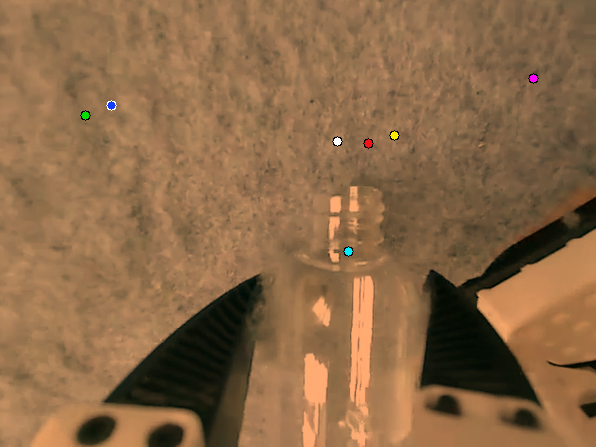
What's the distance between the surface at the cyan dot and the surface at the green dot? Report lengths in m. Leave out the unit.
0.075
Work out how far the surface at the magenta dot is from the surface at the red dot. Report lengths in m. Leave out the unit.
0.044
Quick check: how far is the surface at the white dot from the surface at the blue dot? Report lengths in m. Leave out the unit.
0.055
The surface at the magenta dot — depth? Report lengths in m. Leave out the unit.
0.106
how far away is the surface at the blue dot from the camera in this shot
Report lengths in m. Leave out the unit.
0.099
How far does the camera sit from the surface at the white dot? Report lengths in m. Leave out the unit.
0.109
